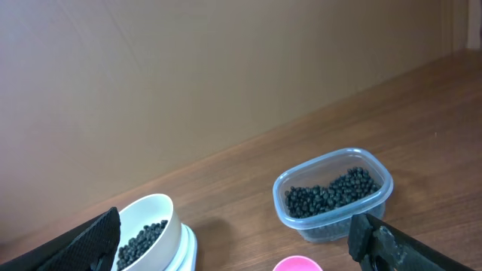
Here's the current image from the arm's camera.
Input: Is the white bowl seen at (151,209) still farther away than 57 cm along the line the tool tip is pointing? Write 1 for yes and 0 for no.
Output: 0
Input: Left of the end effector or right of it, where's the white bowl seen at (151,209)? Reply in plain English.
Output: Aligning the TCP with the white bowl seen at (151,209) requires a shift to the left.
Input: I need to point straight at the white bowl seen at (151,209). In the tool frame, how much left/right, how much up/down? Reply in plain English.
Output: To line the gripper up with the white bowl seen at (151,209) in its own frame, it should move 17.6 cm left and 26.8 cm down.
